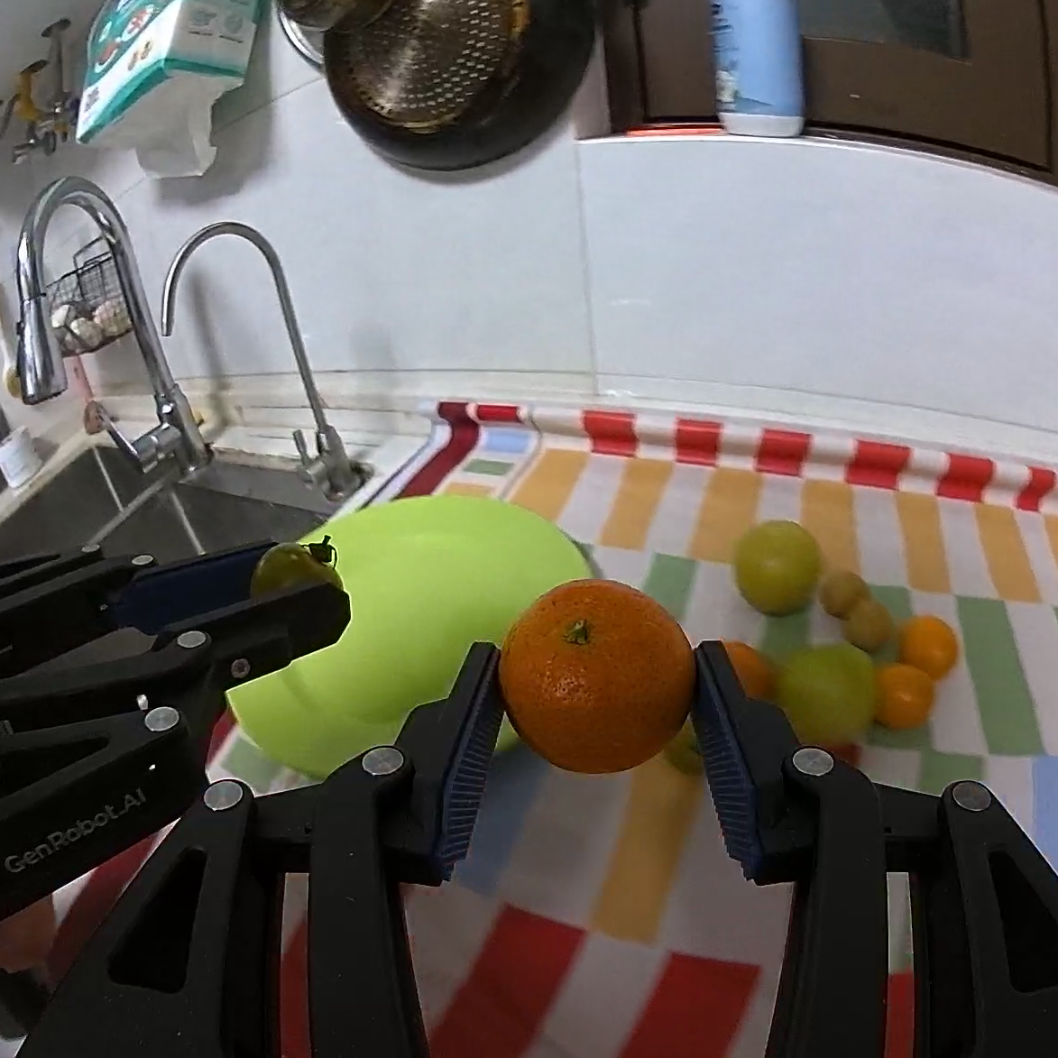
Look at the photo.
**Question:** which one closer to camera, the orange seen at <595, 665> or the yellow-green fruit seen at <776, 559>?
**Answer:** It looks like the orange is nearer.

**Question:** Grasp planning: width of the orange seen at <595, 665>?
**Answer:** 4.0cm wide.

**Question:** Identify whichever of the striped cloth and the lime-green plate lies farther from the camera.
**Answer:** Farther: the lime-green plate

